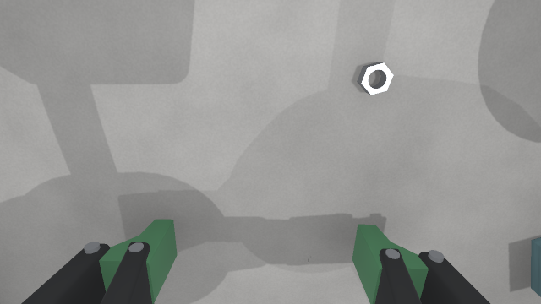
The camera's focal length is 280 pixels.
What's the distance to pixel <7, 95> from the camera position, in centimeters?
9.8 centimeters.

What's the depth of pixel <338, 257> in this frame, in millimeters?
129 millimeters, roughly.

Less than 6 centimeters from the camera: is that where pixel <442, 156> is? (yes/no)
No.

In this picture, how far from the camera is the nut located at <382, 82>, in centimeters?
It's 9.7 centimeters away.

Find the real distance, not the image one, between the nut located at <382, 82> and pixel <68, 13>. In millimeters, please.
My estimate is 107 millimeters.

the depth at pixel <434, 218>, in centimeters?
Approximately 12.2 centimeters.

